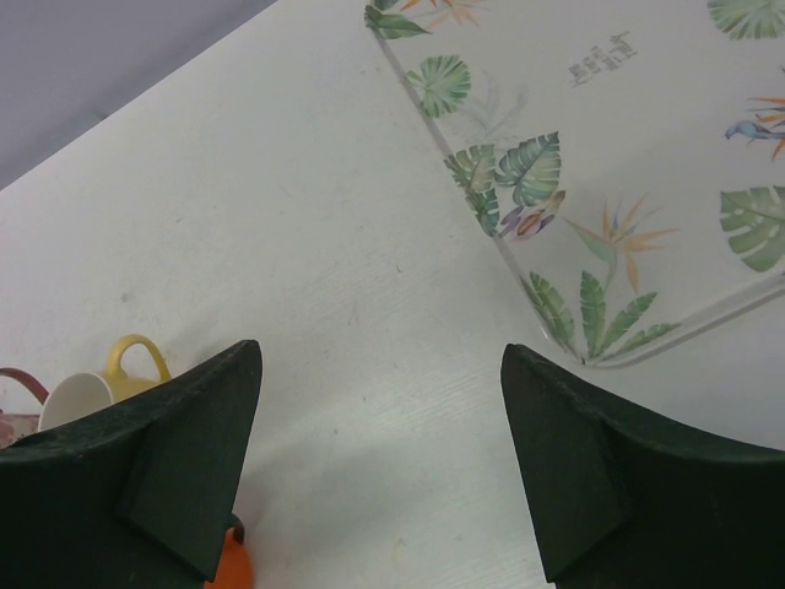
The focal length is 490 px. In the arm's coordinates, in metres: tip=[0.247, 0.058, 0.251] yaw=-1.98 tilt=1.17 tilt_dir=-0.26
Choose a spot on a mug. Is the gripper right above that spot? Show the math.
Mug: pixel (86, 393)
Going straight down, the gripper lands at: (492, 399)
Gap right in the picture ~ -0.335 m
Gap up in the picture ~ 0.006 m
Picture right, in the arm's axes = (cos(yaw), sin(yaw)) = (cos(-1.98), sin(-1.98)) = (-0.398, -0.917)
Picture up, in the arm's axes = (-sin(yaw), cos(yaw)) = (0.917, -0.398)
Move = gap right * picture right + gap up * picture up = -0.335 * (-0.398, -0.917) + 0.006 * (0.917, -0.398) = (0.139, 0.305) m
Goal = tip + move = (0.247, 0.058) + (0.139, 0.305) = (0.386, 0.363) m
Distance to move = sqrt(0.139**2 + 0.305**2) = 0.335 m
Lined up (within 0.02 m)? 0.335 >= 0.02, so no
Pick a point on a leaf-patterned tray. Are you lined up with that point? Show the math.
Leaf-patterned tray: pixel (608, 131)
Going straight down, the gripper lands at: (492, 399)
Gap right in the picture ~ 0.108 m
Gap up in the picture ~ 0.211 m
Picture right, in the arm's axes = (cos(yaw), sin(yaw)) = (cos(-1.98), sin(-1.98)) = (-0.398, -0.917)
Picture up, in the arm's axes = (-sin(yaw), cos(yaw)) = (0.917, -0.398)
Move = gap right * picture right + gap up * picture up = 0.108 * (-0.398, -0.917) + 0.211 * (0.917, -0.398) = (0.151, -0.183) m
Goal = tip + move = (0.247, 0.058) + (0.151, -0.183) = (0.398, -0.125) m
Distance to move = sqrt(0.151**2 + (-0.183)**2) = 0.237 m
Lined up (within 0.02 m)? 0.237 >= 0.02, so no
